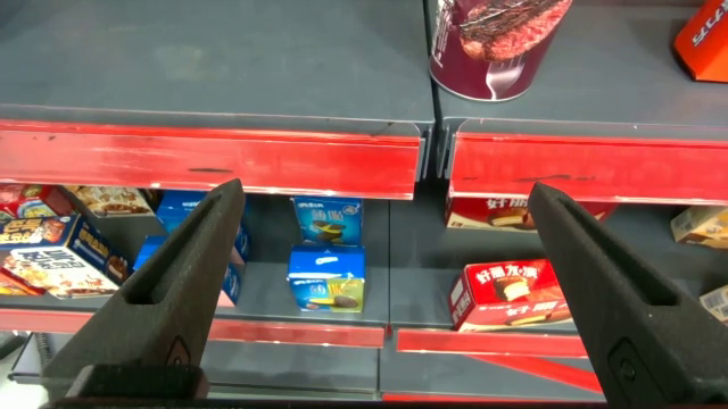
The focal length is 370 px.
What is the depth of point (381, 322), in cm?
52.6
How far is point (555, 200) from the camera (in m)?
0.11
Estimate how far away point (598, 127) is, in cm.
20.4
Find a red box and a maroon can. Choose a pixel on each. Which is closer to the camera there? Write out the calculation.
Red box: at (506, 295), depth ≈ 44.6 cm
Maroon can: at (494, 34), depth ≈ 18.3 cm
Depths: 18.3 < 44.6
Closer: maroon can
